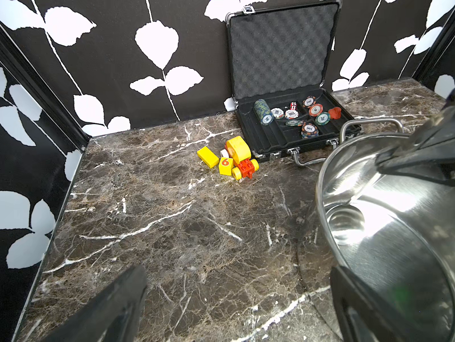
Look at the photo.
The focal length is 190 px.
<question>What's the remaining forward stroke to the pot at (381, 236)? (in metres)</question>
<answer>0.198 m</answer>
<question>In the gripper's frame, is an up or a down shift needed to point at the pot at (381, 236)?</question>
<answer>down</answer>
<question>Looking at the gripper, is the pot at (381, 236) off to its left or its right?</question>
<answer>right</answer>
